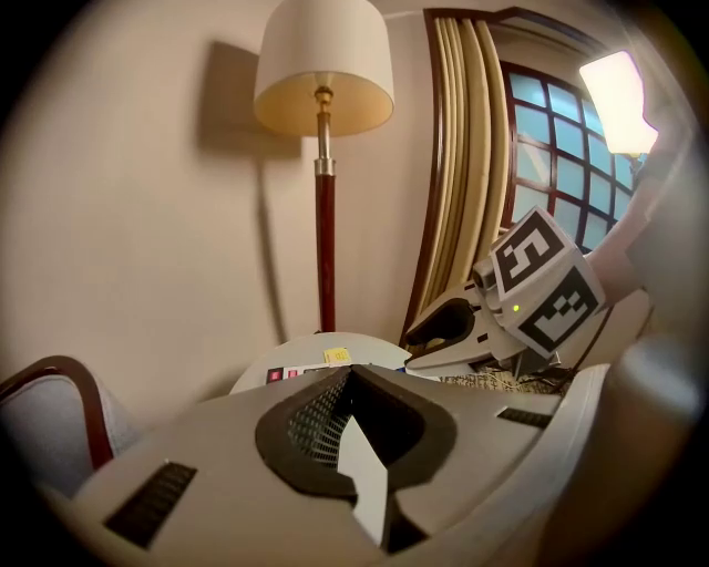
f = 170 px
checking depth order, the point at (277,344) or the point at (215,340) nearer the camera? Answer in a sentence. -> The point at (215,340) sits closer.
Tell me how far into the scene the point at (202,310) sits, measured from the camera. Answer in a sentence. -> It's 44.8cm away.
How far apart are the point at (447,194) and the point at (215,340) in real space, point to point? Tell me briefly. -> Estimated: 110.9cm.
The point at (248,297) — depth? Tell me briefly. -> 62.8cm or so.
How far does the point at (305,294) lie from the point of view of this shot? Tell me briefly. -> Around 99.4cm.
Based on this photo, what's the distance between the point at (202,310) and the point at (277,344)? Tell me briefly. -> Roughly 48.2cm.
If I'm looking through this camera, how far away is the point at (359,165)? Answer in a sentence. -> It's about 70.8cm away.
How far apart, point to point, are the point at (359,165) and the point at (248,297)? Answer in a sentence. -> I'd say 77.7cm.
